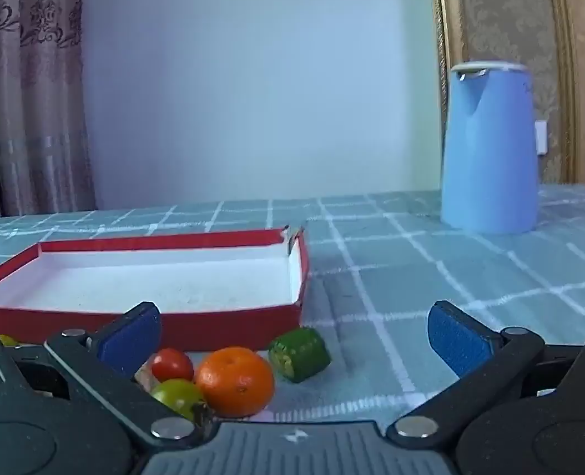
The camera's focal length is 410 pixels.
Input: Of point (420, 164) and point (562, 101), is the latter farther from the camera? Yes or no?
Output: No.
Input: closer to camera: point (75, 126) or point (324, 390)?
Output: Point (324, 390).
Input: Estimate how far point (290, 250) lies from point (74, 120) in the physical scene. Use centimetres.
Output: 126.0 centimetres.
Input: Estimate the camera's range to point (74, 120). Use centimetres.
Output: 133.3 centimetres.
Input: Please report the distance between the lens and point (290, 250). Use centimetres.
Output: 46.0 centimetres.
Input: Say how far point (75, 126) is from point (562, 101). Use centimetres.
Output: 159.8 centimetres.
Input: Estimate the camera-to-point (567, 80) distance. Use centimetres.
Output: 89.2 centimetres.
